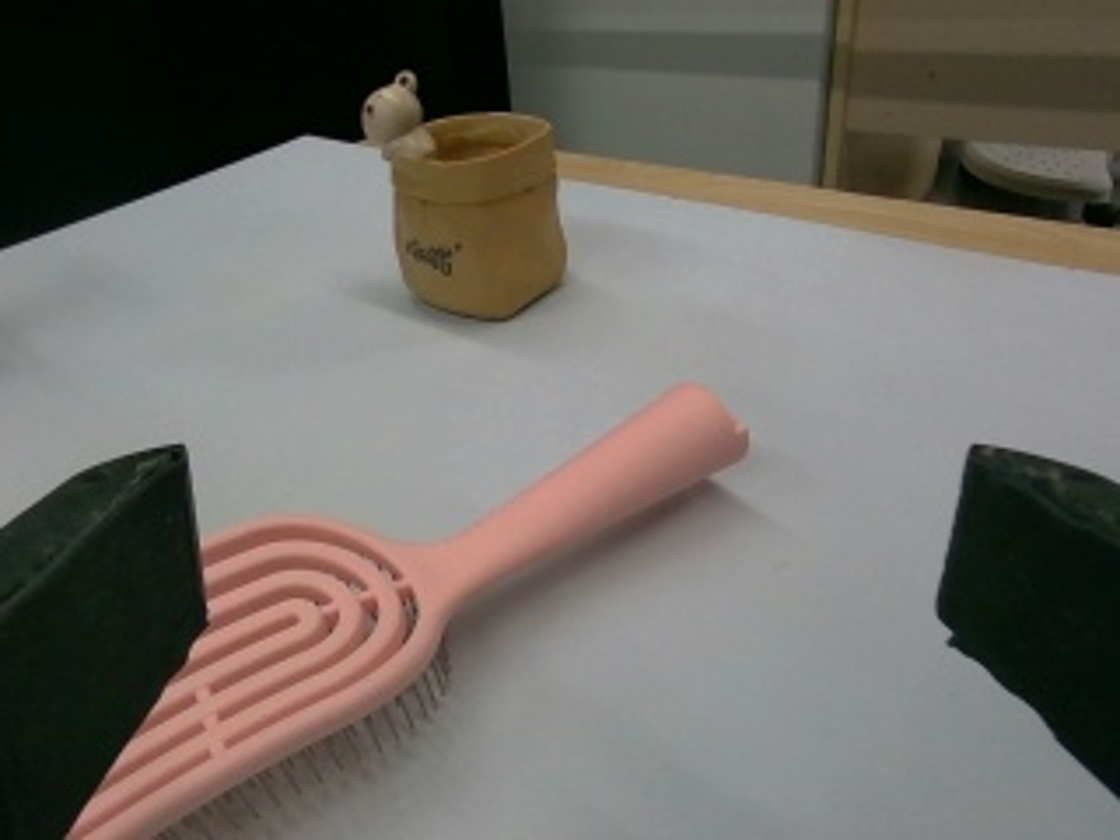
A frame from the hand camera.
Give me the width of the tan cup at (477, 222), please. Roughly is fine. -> About 7cm.
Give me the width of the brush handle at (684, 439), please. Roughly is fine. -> About 2cm.
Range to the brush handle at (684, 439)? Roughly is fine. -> About 22cm.
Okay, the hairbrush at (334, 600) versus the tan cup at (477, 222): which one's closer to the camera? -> The hairbrush.
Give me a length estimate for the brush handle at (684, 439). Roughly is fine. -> About 10cm.
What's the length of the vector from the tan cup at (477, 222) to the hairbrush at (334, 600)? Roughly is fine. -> About 20cm.
